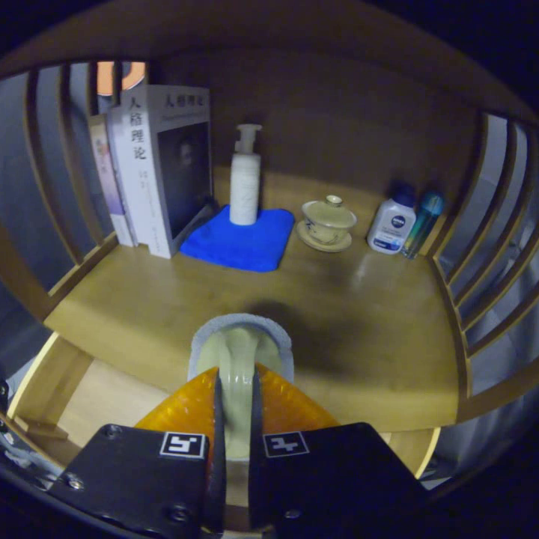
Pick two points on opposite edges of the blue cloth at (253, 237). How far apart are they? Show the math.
Actual size ≈ 13.3 cm
Opposite edges: (194, 229), (286, 242)
Apparent size = √((286 - 194)² + (242 - 229)²) = 93 px
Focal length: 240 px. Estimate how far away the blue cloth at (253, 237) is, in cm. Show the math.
Depth = focal length · actual size / apparent size = 240 · 13.3 / 93 = 34.3 cm
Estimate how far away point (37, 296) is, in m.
0.22
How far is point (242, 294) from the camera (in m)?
0.29
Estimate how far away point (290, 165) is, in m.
0.34
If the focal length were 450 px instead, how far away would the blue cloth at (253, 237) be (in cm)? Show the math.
Depth = focal length · actual size / apparent size = 450 · 13.3 / 93 = 64.4 cm
